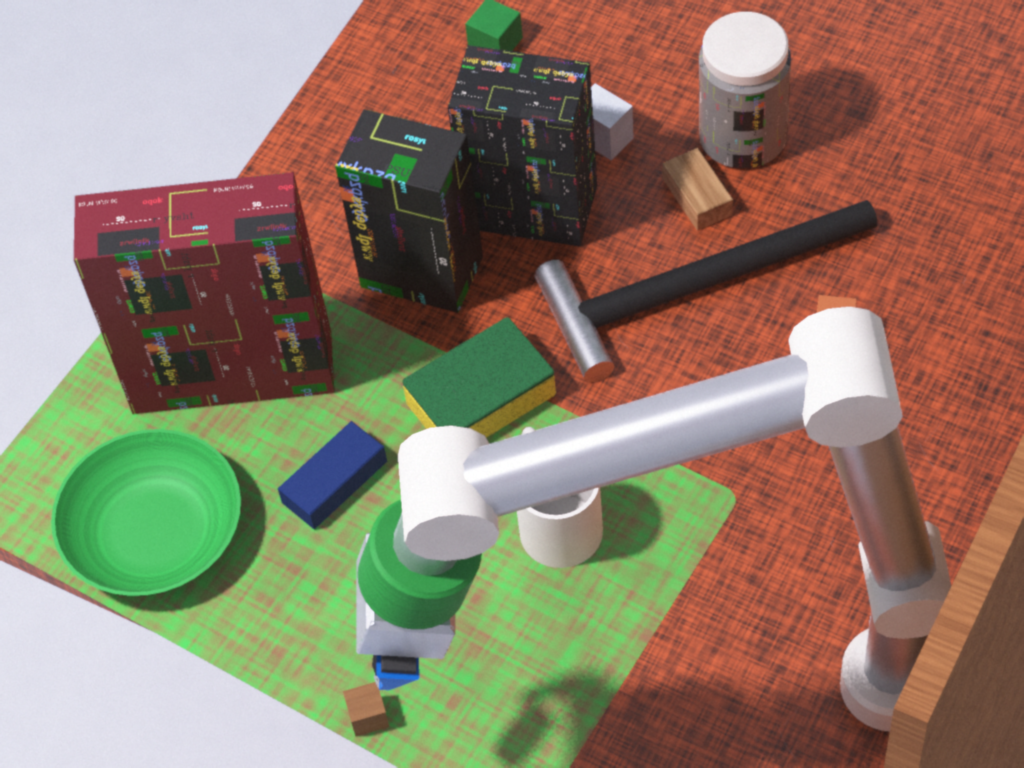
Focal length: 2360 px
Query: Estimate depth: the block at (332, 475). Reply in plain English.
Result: Close to 6.1 feet.
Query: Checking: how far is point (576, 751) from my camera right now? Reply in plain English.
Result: Around 5.8 feet.
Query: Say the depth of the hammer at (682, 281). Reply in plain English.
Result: The depth is 6.4 feet.
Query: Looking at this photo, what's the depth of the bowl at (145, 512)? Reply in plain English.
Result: That's 6.2 feet.
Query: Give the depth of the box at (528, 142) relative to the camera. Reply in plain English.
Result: It's 6.2 feet away.
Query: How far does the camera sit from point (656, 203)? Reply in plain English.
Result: Maybe 6.6 feet.
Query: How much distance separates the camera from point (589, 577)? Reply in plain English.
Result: Maybe 6.0 feet.
